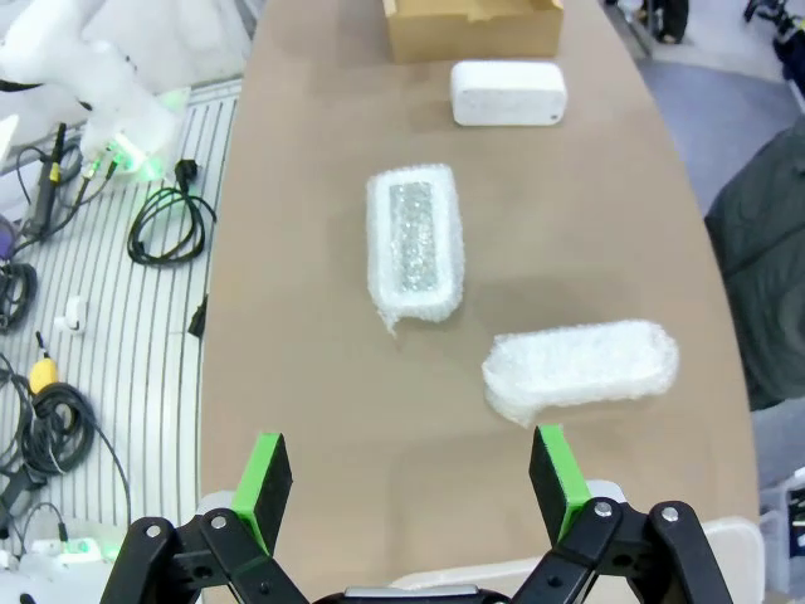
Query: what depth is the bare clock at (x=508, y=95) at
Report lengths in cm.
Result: The depth is 48.1 cm.
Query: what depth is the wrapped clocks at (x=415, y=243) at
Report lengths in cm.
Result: The depth is 42.2 cm.
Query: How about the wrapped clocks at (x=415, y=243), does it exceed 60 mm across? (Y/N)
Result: Y
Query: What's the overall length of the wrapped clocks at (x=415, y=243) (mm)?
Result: It comes to about 147 mm.
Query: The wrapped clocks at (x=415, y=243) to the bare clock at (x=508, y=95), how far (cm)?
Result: Close to 22.5 cm.
